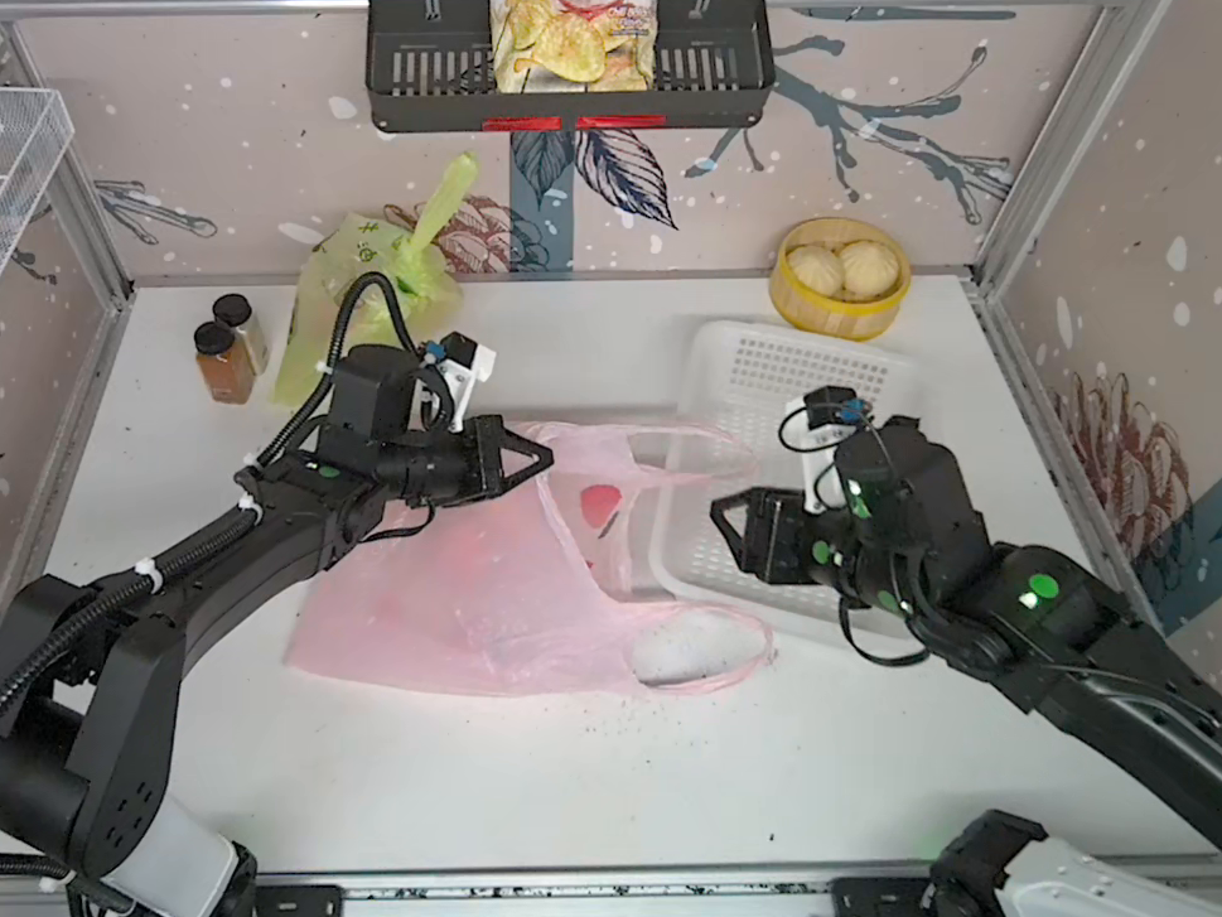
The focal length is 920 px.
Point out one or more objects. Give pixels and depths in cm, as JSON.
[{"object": "pink plastic bag", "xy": [513, 587], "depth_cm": 87.5}, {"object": "green avocado print plastic bag", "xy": [358, 244], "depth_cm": 98.5}, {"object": "yellow bowl with buns", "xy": [834, 278], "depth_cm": 115.2}, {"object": "Chuba cassava chips bag", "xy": [574, 0], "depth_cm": 86.7}, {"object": "white wire mesh shelf", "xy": [3, 138], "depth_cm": 94.3}, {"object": "brown spice jar", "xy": [226, 367], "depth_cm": 105.8}]
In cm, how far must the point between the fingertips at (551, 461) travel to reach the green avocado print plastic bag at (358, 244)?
32.8
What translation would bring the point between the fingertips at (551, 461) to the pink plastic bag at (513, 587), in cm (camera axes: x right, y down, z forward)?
-3.4, 12.4, 3.4
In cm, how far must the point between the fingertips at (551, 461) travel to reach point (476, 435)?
10.9
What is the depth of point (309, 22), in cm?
101.5
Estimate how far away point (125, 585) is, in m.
0.495
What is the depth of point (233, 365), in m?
1.069
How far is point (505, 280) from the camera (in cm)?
128.7
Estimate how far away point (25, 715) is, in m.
0.471
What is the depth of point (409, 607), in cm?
91.8
